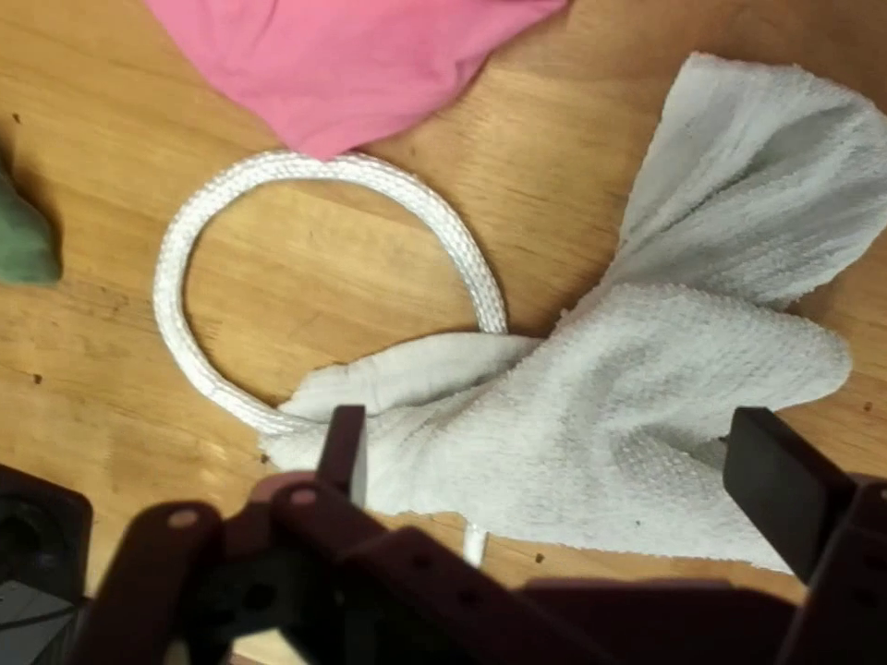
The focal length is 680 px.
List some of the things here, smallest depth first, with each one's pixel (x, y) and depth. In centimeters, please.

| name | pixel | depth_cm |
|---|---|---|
| pink cloth | [330, 78] | 28.2 |
| white rope | [180, 237] | 33.1 |

